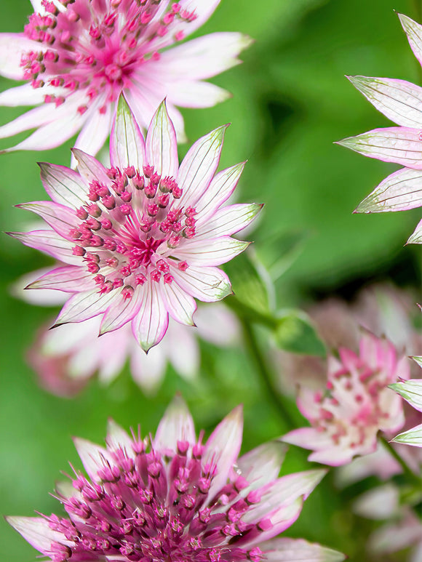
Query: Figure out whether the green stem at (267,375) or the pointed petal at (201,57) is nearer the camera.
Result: The pointed petal.
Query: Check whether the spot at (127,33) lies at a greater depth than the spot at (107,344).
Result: No.
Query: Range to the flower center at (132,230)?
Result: 10.8 cm.
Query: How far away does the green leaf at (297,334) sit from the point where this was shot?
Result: 12.8 cm.
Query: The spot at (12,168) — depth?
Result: 13.4 cm.
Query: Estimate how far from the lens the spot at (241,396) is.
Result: 17.7 cm.
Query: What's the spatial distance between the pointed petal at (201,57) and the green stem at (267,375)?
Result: 5.3 cm.
